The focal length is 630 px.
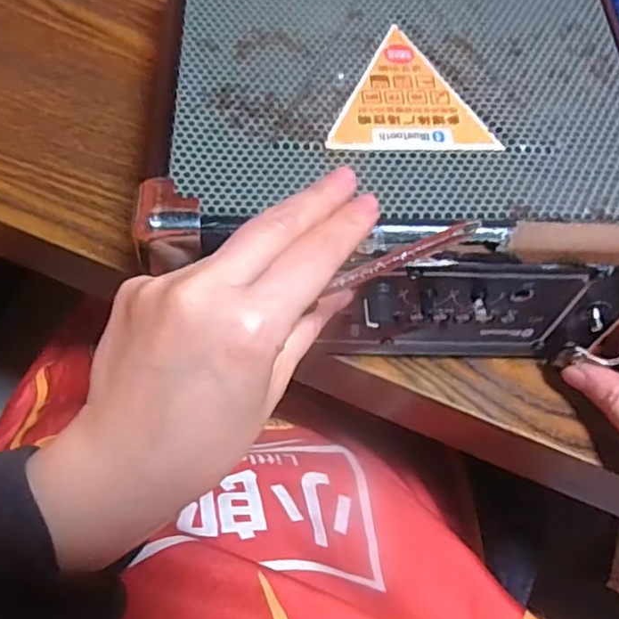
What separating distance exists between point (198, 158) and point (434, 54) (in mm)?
120

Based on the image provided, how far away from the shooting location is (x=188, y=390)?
7.77 inches

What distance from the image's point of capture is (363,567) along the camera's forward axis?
0.32 meters

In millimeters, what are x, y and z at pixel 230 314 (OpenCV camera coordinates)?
(-24, 2, 190)

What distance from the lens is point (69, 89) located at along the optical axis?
1.303ft

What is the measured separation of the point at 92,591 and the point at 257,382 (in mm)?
95

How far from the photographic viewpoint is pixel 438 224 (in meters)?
0.24

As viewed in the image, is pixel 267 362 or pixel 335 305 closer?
pixel 267 362

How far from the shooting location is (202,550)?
27.2 centimetres

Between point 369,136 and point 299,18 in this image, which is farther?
point 299,18

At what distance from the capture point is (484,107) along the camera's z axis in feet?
0.92

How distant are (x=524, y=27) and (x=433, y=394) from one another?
17.1 centimetres

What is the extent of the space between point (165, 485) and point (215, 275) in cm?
7.4

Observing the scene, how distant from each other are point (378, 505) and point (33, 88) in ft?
1.07

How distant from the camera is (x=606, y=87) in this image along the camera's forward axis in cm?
29.2

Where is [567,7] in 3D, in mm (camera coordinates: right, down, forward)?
(117, -137, 320)

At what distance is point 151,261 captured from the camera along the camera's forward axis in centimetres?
24.4

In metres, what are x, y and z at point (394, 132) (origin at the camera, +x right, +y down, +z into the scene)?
(0.033, -0.070, 0.269)

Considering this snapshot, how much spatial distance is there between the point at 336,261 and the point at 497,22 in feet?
0.55

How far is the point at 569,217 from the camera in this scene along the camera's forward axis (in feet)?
0.82

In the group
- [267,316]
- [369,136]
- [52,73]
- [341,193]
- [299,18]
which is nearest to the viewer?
[267,316]

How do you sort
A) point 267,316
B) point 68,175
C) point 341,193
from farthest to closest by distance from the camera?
point 68,175 > point 341,193 > point 267,316

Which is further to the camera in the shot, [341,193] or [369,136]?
[369,136]
